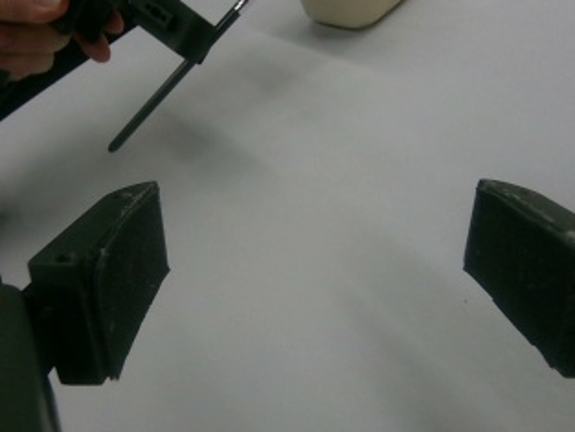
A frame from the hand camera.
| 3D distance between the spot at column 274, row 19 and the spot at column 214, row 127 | 16 cm |
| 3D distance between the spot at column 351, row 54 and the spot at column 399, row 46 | 4 cm |
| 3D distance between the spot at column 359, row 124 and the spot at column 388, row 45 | 9 cm |
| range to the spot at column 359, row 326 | 18 cm |
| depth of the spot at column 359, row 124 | 25 cm |
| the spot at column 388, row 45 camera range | 30 cm |
